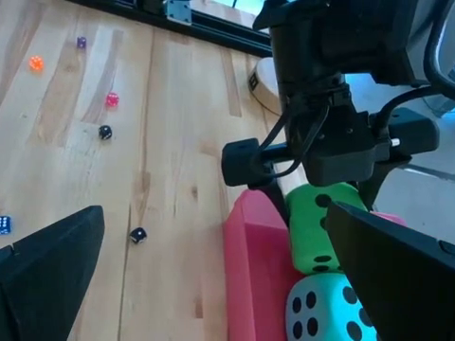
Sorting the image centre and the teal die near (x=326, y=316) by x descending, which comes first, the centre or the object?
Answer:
The object
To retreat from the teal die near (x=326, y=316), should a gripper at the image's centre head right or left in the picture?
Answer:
Left
